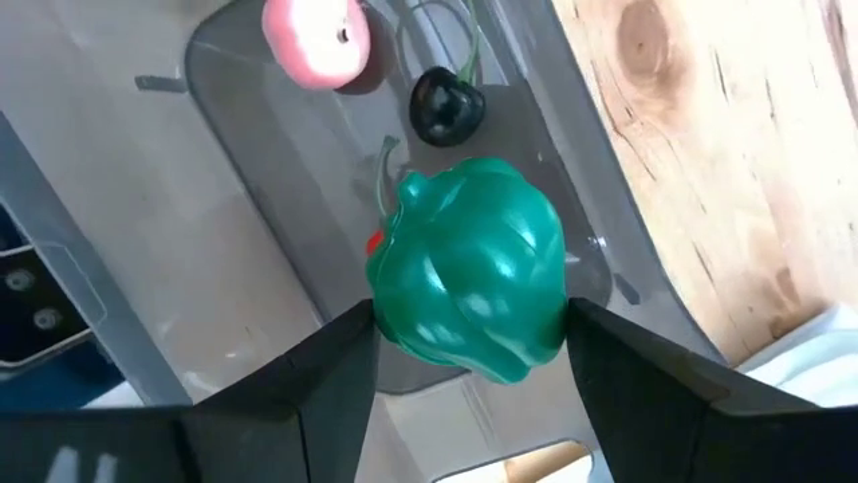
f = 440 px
The glossy green toy pepper is roughly 4.5cm across.
Measured from the camera, the glossy green toy pepper is 8.8cm away.
